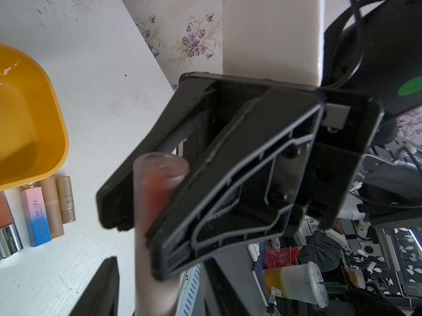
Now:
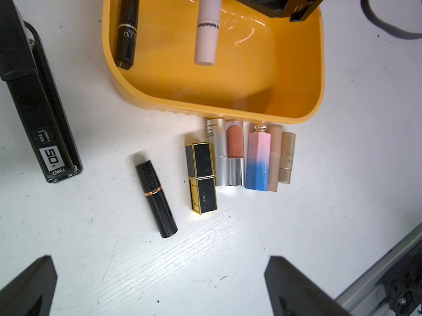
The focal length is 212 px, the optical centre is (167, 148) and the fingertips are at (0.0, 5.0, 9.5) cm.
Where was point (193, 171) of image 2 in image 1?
out of view
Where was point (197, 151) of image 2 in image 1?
out of view
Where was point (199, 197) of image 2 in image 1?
out of view
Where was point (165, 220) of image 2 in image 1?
out of view
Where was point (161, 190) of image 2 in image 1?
out of view
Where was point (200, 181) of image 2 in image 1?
out of view
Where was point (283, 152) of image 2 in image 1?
[60, 196]
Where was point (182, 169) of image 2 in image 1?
out of view
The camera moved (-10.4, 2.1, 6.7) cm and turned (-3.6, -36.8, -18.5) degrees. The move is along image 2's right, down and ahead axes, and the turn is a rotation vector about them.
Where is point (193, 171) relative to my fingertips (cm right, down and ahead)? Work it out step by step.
Same point in image 1: out of view, so can't triangulate
Depth: about 24.0 cm
Right of the camera: about 2.9 cm
Down from the camera: about 2.4 cm
Offset = (right, down, depth) - fingertips = (2.9, 2.4, 24.0) - (0.0, 5.0, 9.5) = (2.9, -2.6, 14.5) cm
Is that point where the fingertips would close? no
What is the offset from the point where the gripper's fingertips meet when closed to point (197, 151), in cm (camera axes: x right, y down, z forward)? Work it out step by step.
Same point in image 1: out of view, so can't triangulate
Depth: about 23.7 cm
Right of the camera = (x - centre x) * depth / focal length = (197 - 167) * 23.7 / 212 = 3.4 cm
Down from the camera = (y - centre y) * depth / focal length = (151 - 148) * 23.7 / 212 = 0.3 cm
Offset = (right, down, depth) - fingertips = (3.4, 0.3, 23.7) - (0.0, 5.0, 9.5) = (3.4, -4.7, 14.2) cm
Is that point where the fingertips would close? no
